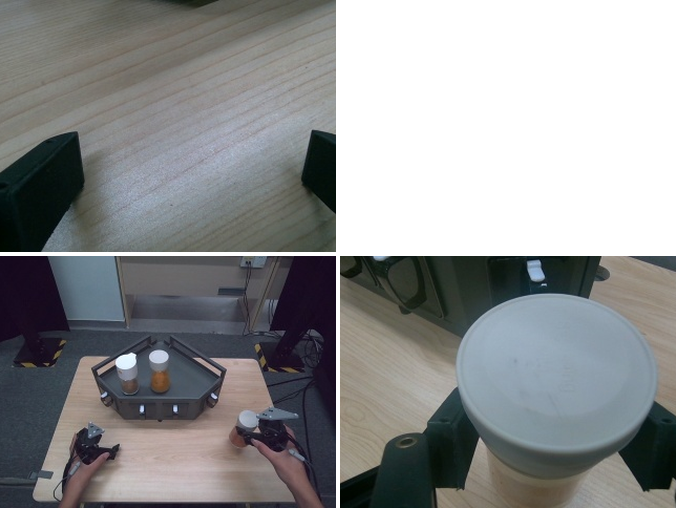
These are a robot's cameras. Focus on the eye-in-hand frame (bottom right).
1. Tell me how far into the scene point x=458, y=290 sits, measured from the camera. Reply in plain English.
From the lens, point x=458, y=290 is about 20.7 centimetres away.
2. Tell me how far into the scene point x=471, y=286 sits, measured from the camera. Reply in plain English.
From the lens, point x=471, y=286 is about 20.5 centimetres away.
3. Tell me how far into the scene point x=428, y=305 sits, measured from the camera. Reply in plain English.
From the lens, point x=428, y=305 is about 25.8 centimetres away.
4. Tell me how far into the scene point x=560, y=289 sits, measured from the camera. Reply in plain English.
From the lens, point x=560, y=289 is about 21.8 centimetres away.
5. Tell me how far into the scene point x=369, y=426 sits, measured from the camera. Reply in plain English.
From the lens, point x=369, y=426 is about 22.6 centimetres away.
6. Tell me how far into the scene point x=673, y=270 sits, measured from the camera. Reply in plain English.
From the lens, point x=673, y=270 is about 141.4 centimetres away.
